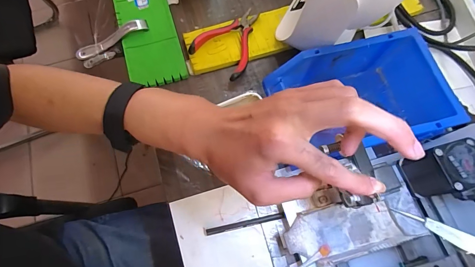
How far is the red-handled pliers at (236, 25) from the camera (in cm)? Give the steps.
Edges: (188, 55), (258, 15)
True size across the view ≈ 11.6 cm
Size in the image = sqrt((258 - 188)^2 + (55 - 15)^2) = 81 px
Focal length ≈ 300 px
Depth = focal length * true size / size in the image = 300 * 11.6 / 81 = 43.0 cm
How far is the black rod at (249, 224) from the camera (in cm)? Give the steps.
Edges: (204, 233), (284, 215)
True size across the view ≈ 9.7 cm
Size in the image = sqrt((284 - 204)^2 + (233 - 215)^2) = 82 px
Depth = focal length * true size / size in the image = 300 * 9.7 / 82 = 35.5 cm
